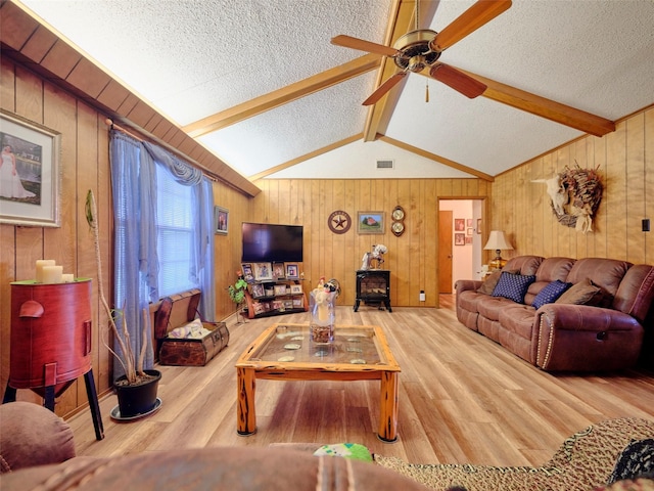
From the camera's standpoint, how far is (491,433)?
172 centimetres

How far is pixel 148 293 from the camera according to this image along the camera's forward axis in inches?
95.0

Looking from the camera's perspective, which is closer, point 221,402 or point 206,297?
point 221,402

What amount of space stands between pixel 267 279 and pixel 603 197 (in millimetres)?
4500

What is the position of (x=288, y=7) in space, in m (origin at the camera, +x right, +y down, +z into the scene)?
(-0.27, -1.68, 1.97)

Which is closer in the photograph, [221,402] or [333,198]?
[221,402]

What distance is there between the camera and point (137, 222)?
2264 mm

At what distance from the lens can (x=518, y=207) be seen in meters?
4.64

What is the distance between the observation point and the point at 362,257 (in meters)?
5.39

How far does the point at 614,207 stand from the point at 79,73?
4.85 m

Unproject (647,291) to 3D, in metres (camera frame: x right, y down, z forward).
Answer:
(2.78, 0.39, 2.42)

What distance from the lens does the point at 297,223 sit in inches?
214

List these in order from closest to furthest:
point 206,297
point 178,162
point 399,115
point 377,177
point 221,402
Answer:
point 221,402
point 178,162
point 206,297
point 399,115
point 377,177

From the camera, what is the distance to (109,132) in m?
2.11

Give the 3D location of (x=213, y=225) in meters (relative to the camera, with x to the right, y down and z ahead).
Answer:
(-1.54, -0.27, 3.79)

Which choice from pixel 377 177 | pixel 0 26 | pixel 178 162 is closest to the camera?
pixel 0 26

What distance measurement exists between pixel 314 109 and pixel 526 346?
3.56 metres

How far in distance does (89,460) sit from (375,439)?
1731mm

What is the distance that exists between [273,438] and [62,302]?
4.42ft

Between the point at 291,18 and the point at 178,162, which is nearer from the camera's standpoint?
the point at 291,18

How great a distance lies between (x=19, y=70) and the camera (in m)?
1.50

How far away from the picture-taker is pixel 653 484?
0.37 m

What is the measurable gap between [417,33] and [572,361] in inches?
115
